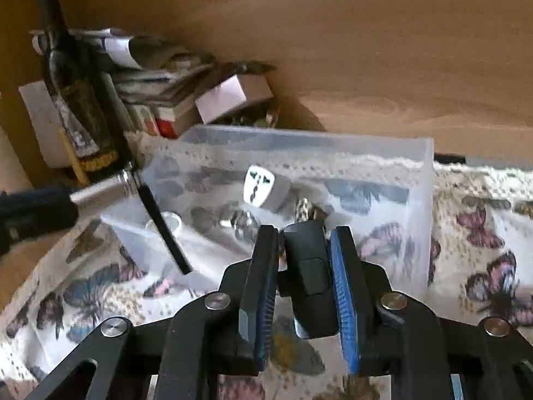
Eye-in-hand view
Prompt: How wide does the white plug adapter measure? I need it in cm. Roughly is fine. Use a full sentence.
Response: In reality, the white plug adapter is 5 cm wide.

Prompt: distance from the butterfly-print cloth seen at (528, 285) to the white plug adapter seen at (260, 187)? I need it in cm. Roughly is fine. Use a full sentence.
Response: The vector from the butterfly-print cloth to the white plug adapter has a length of 26 cm.

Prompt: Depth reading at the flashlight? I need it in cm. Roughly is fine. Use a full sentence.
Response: The flashlight has a depth from the camera of 16 cm.

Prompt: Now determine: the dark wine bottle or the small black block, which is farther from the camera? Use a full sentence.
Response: As for the dark wine bottle and the small black block, the farther away is the dark wine bottle.

